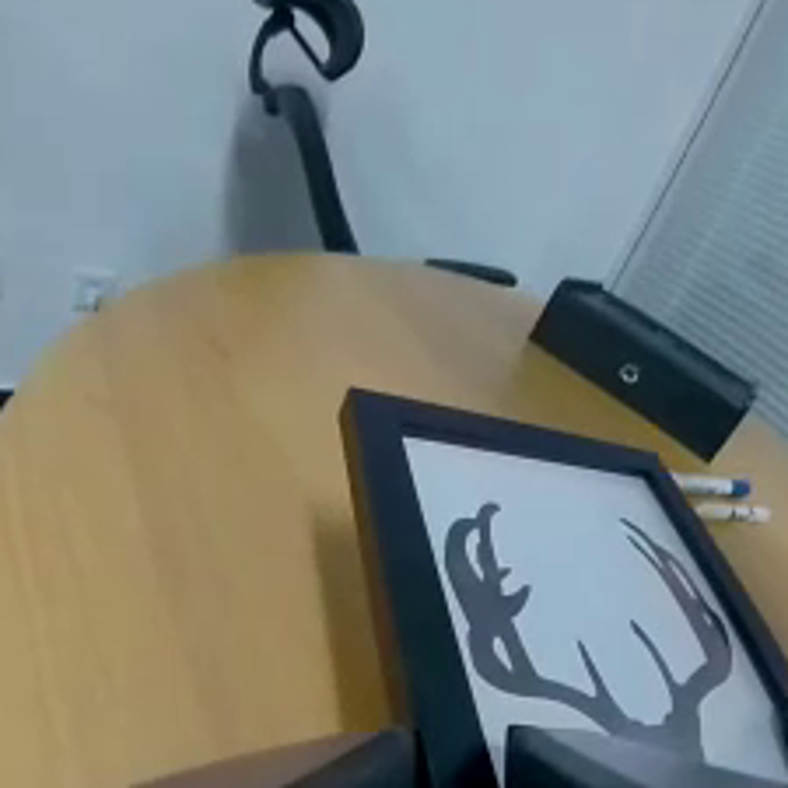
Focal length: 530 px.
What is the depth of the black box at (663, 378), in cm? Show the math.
Real size ≈ 25.5 cm
Edges: (550, 301), (738, 429)
Size in pixels = sqrt((738 - 550)^2 + (429 - 301)^2) = 227 px
Depth = focal length * real size / size in pixels = 530 * 25.5 / 227 = 59.5 cm
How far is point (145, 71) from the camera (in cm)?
84.3
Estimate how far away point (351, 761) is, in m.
0.086
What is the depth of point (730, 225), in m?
1.061
